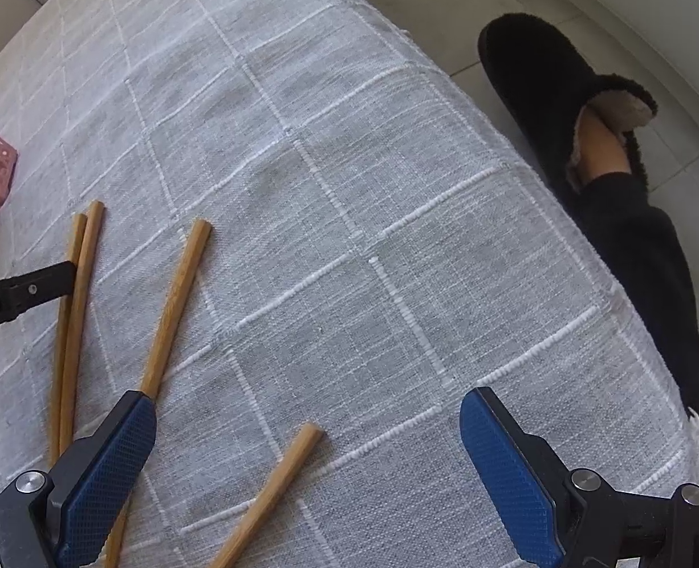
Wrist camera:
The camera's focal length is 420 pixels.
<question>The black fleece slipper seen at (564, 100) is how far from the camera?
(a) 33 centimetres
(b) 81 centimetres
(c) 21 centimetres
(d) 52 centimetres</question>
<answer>(a)</answer>
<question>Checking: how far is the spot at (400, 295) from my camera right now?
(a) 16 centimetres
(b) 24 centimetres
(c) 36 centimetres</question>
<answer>(a)</answer>
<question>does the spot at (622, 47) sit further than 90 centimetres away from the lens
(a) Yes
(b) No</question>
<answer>(b)</answer>
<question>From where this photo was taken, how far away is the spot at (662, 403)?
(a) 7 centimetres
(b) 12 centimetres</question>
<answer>(b)</answer>
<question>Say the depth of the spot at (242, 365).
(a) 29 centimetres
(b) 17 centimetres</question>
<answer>(b)</answer>
